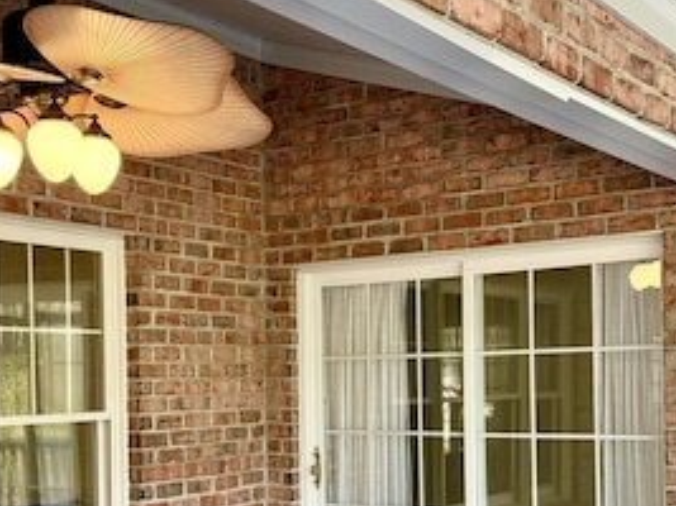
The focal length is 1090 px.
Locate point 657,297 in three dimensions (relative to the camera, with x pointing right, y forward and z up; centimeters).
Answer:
(144, 509, -21)

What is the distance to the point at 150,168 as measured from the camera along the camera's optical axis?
17.8 ft

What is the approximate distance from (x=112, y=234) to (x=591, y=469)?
99.7 inches

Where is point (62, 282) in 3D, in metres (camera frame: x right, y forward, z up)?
(-1.28, 5.00, -0.13)

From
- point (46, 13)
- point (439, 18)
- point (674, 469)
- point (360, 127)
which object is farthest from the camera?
point (360, 127)

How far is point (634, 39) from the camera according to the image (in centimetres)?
325

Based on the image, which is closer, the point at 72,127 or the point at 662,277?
the point at 72,127

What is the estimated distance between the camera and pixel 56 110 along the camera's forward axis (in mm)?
3199

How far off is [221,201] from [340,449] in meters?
1.49

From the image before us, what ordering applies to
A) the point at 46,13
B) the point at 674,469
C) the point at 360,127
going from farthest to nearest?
the point at 360,127
the point at 674,469
the point at 46,13

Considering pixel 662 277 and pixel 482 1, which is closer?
pixel 482 1

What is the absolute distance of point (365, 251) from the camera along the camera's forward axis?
5837 millimetres

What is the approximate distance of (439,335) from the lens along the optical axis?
5.65 m

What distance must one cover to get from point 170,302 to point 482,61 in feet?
10.7

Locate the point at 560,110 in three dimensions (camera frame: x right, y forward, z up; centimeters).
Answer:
(59, 303, 37)

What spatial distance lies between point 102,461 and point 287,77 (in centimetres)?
239

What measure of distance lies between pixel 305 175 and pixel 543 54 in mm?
3413

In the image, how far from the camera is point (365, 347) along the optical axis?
5.90 m

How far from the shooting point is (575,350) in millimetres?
5262

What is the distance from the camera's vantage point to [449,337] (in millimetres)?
5613

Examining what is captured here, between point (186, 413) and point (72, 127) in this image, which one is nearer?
point (72, 127)

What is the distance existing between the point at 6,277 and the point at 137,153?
108 cm

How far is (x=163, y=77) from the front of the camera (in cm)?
317
